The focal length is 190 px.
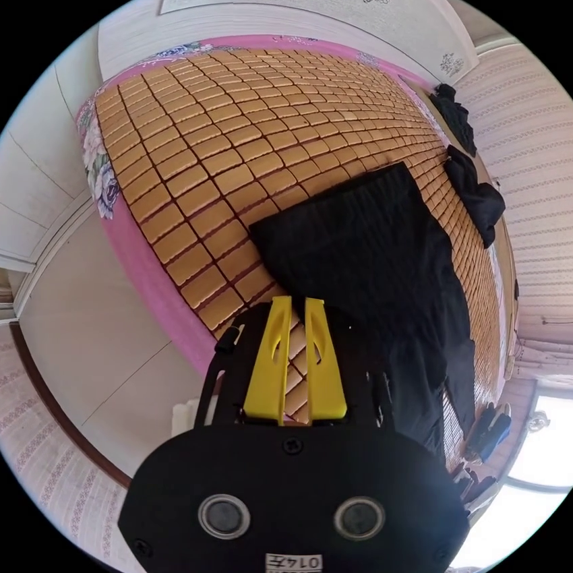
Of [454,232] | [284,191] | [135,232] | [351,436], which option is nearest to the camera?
[351,436]

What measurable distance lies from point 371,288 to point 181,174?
0.291m

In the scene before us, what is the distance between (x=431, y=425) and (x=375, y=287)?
1.489 ft

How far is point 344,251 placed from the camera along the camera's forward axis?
0.245 m

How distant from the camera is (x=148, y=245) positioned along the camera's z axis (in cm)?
17.8

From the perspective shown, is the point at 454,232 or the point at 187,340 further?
the point at 454,232

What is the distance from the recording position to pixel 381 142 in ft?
1.038

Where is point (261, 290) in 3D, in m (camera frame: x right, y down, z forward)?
(-0.029, 0.004, 0.213)

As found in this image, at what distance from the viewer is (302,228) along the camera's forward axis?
22.3 centimetres

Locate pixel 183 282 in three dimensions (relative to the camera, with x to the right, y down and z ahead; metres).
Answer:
(-0.110, -0.006, 0.188)

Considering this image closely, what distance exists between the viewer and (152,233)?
177 millimetres

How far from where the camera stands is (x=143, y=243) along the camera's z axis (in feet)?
0.578

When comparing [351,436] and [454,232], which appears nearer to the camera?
[351,436]

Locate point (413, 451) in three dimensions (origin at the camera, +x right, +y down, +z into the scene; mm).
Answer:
(39, 51, 36)

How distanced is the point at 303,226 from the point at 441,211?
44.9 centimetres

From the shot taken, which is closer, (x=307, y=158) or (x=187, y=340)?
(x=187, y=340)

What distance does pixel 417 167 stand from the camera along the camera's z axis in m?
0.360

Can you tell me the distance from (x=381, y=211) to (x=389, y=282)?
11.9 centimetres

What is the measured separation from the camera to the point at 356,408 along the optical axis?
57 millimetres

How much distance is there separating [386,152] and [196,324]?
472 millimetres

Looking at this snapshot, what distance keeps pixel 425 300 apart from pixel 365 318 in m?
0.159

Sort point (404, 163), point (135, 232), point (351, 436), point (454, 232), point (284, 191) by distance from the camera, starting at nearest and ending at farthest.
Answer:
point (351, 436) < point (135, 232) < point (284, 191) < point (404, 163) < point (454, 232)

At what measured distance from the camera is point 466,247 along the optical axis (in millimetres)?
442
